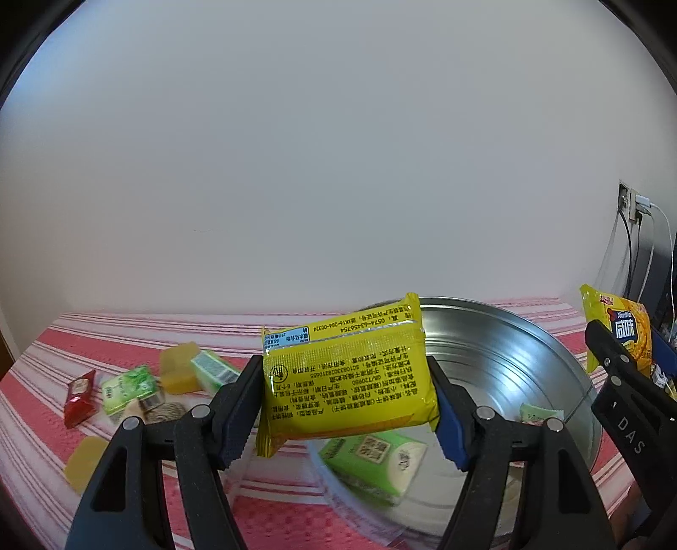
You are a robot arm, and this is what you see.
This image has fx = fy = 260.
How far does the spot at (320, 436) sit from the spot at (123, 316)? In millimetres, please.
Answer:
427 millimeters.
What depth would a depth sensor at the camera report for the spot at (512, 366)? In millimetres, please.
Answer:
228 millimeters.
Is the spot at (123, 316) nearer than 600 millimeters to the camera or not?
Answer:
Yes.
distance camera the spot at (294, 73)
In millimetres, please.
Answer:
236 millimeters.
